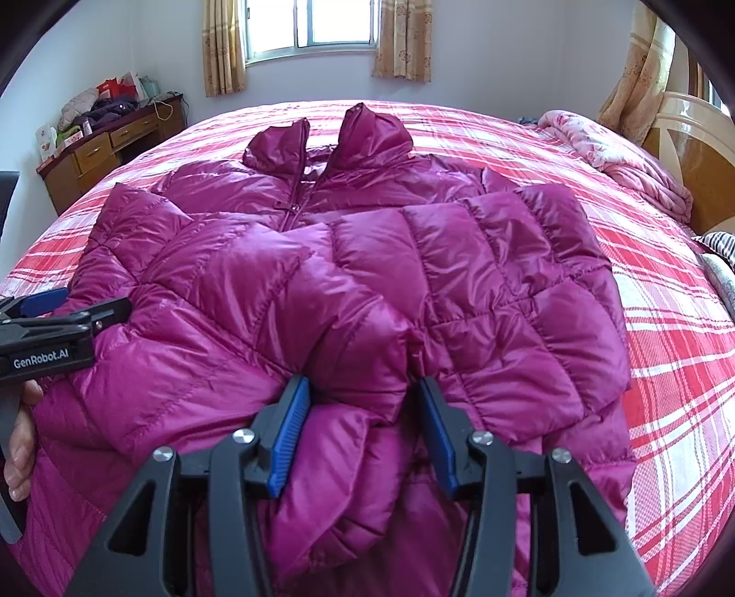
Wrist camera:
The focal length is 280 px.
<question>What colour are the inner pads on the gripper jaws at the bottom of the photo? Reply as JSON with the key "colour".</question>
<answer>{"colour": "blue"}</answer>
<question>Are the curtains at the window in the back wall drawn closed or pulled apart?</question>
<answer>The curtains are pulled apart to either side of the window.</answer>
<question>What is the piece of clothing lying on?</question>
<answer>A bed with a plaid cover</answer>
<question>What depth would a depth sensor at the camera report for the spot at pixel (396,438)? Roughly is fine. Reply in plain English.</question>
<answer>In this image, the depth of the spot at pixel (396,438) is roughly 9 centimetres.</answer>
